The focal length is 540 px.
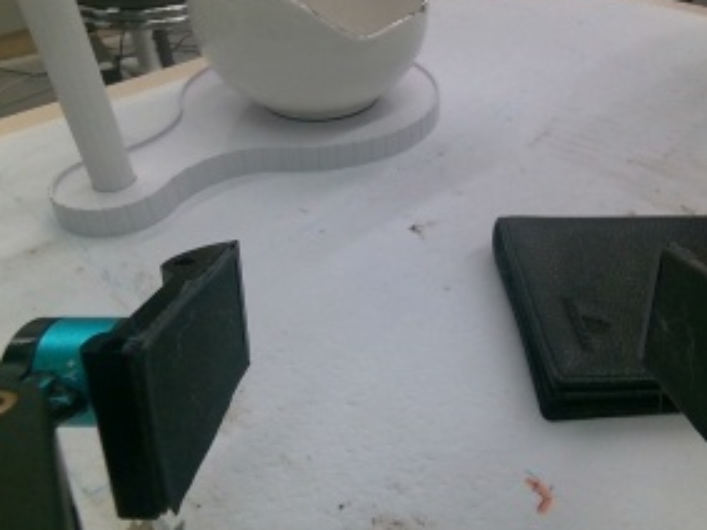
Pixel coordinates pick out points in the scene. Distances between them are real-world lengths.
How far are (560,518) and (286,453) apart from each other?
87 millimetres

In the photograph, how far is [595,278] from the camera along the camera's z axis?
208 mm

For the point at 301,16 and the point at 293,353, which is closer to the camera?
the point at 293,353

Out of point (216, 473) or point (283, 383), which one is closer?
point (216, 473)

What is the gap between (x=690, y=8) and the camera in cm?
56.5

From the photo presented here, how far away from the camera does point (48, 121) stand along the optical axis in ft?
1.202

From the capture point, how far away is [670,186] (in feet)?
0.963

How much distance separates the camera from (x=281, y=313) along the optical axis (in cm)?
22.5

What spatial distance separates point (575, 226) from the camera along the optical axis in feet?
0.766

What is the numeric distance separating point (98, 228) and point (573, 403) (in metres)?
0.223

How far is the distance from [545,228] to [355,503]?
0.140m

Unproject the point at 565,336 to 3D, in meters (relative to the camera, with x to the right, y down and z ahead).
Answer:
(0.076, 0.025, 0.187)

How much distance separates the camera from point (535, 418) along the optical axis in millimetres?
182

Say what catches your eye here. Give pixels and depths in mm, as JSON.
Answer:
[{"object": "black wallet", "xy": [620, 306], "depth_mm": 196}, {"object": "egg-shaped bowl", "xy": [306, 43], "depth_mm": 271}, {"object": "white post", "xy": [76, 86], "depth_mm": 244}]

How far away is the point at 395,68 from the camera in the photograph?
0.305m

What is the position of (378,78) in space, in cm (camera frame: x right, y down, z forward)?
(1.4, -10.3, 29.9)

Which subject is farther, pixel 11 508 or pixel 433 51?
pixel 433 51

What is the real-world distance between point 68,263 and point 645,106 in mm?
376
